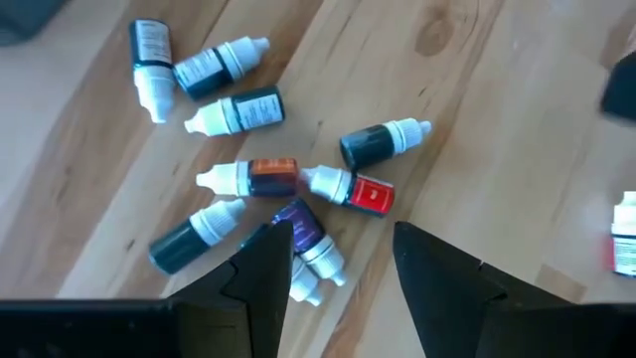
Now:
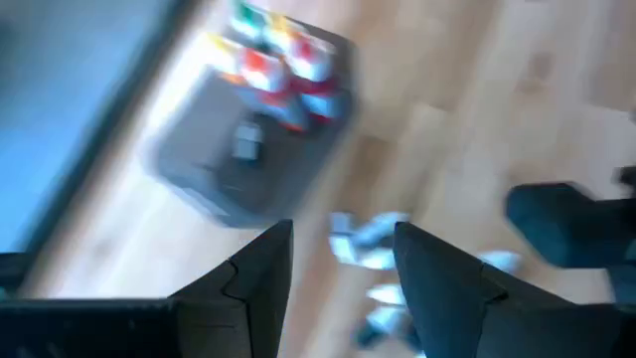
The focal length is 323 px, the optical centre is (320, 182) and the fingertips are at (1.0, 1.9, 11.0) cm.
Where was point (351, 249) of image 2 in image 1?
[158, 91]
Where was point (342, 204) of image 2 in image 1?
[147, 9]
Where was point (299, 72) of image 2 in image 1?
out of view
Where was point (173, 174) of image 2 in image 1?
out of view
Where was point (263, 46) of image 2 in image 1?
out of view
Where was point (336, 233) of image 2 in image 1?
[144, 62]
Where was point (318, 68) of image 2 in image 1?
out of view
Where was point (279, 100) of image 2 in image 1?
out of view
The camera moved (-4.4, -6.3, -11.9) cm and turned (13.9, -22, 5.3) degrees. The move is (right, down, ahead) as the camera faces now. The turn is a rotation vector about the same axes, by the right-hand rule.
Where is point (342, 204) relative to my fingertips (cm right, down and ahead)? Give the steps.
Same point in image 1: (147, 9)
Lens distortion: small
With the camera's turn undone = (147, 9) rotated by (-13.9, 22, -5.3) degrees = (284, 122)
Disparity in y = 122 - 204 = -82 px
Pixels from centre = 122 - 182 = -60 px
Depth = (focal length * move down - pixels from centre * move ahead) / disparity = (323 * (-6.3) - (-60) * (-11.9)) / (-82) = (-2034.9 - 714) / (-82) = -2748.9 / (-82) = 33.5 cm
Right of the camera = (x - centre x) * depth / focal length = (342 - 320) * 33.5 / 323 = 2.3 cm
Down from the camera = (y - centre y) * depth / focal length = (204 - 182) * 33.5 / 323 = 2.3 cm
From the fingertips = (right, down, depth) - fingertips = (2.3, 2.3, 33.5) - (1.0, 1.9, 11.0) = (1.3, 0.4, 22.5) cm
If I closed now, would that point be between the fingertips? no
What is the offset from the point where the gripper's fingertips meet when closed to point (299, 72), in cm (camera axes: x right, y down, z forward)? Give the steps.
Same point in image 1: out of view, so can't triangulate
Estimated depth: about 27.5 cm
Right of the camera = (x - centre x) * depth / focal length = (299 - 320) * 27.5 / 323 = -1.8 cm
Down from the camera = (y - centre y) * depth / focal length = (72 - 182) * 27.5 / 323 = -9.4 cm
From the fingertips = (right, down, depth) - fingertips = (-1.8, -9.4, 27.5) - (1.0, 1.9, 11.0) = (-2.8, -11.3, 16.5) cm
If I closed now, would that point be between the fingertips? no
